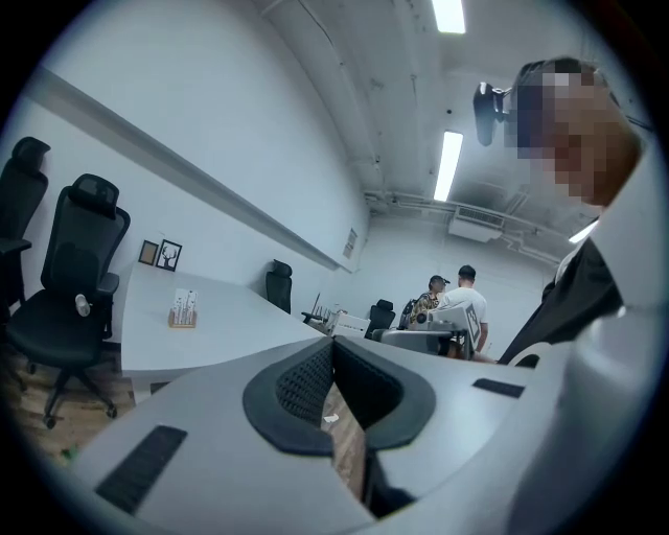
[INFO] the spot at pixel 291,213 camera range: 153.0 centimeters.
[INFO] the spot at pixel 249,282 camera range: 146.7 centimeters.
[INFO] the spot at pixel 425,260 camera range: 284.8 centimeters.
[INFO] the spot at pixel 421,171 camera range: 208.2 centimeters.
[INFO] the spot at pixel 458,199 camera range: 224.9 centimeters.
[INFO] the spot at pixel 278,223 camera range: 146.0 centimeters.
